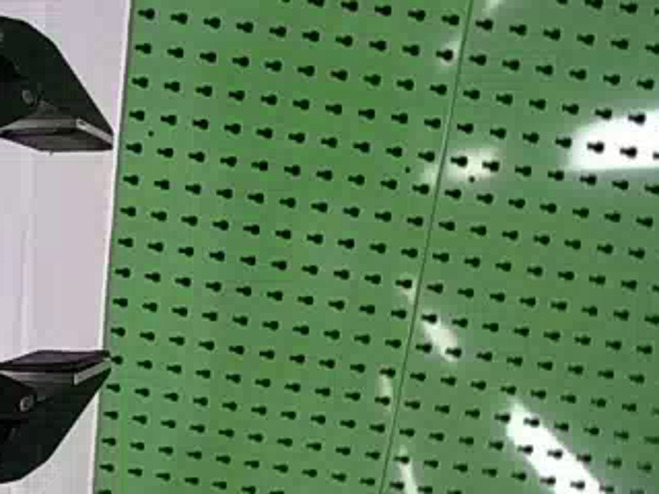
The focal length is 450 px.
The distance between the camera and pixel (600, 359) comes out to 73 cm.
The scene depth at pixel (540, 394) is 74 cm.
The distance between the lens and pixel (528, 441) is 75 cm.
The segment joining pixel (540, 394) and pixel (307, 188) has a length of 51 cm.
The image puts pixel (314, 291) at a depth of 71 cm.
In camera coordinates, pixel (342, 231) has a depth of 70 cm.
